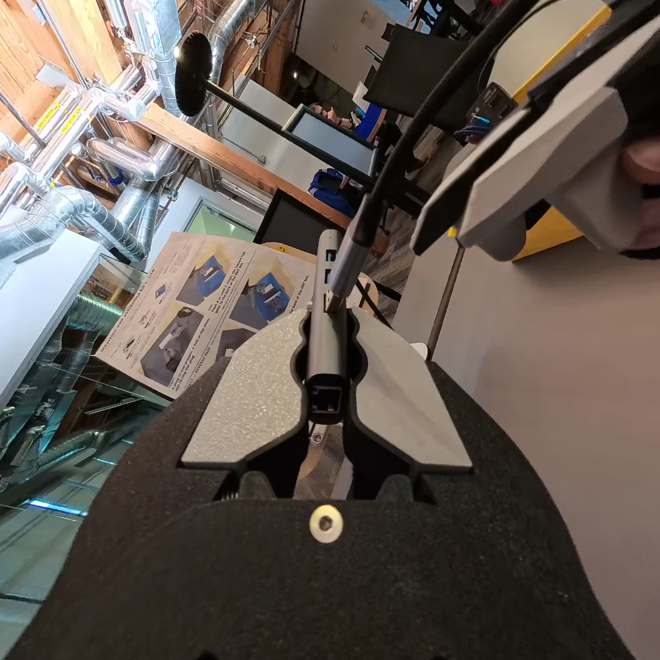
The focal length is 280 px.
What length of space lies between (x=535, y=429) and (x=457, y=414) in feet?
0.868

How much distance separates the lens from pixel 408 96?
110.8 centimetres

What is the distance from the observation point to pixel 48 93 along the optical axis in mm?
2364

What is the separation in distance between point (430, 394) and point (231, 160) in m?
3.340

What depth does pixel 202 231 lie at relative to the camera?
15.377 ft

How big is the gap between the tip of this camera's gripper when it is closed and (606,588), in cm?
26.4

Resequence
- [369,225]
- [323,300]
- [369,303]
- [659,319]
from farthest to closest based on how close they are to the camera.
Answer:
[369,303], [659,319], [323,300], [369,225]

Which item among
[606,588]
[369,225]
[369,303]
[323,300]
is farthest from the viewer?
[369,303]

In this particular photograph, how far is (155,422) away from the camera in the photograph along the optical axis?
71mm

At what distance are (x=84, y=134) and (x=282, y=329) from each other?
13.195ft

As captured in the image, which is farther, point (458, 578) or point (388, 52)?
point (388, 52)

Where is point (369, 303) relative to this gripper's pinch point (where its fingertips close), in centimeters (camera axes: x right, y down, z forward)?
(6.2, -3.3, 27.9)

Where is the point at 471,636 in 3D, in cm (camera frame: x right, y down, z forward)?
(1.9, 4.2, 3.8)

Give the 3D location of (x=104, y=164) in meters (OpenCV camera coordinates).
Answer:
(-2.289, -1.679, 2.809)

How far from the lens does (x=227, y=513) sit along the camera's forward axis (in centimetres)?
5.0

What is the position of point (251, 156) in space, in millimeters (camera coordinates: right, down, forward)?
(-1383, -3047, 4875)

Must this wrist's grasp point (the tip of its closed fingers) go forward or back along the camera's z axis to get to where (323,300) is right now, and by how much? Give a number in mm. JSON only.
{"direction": "back", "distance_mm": 32}

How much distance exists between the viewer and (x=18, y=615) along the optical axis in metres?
2.567

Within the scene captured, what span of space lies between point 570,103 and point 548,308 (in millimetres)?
279

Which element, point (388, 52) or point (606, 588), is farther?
point (388, 52)

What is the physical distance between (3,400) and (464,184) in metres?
3.198

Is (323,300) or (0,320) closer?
(323,300)

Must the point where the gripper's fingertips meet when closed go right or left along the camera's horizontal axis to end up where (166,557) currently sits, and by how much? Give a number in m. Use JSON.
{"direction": "left", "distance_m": 0.025}

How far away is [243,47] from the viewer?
14.204 ft

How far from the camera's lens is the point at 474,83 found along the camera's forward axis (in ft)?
3.700

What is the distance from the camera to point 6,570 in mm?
2898
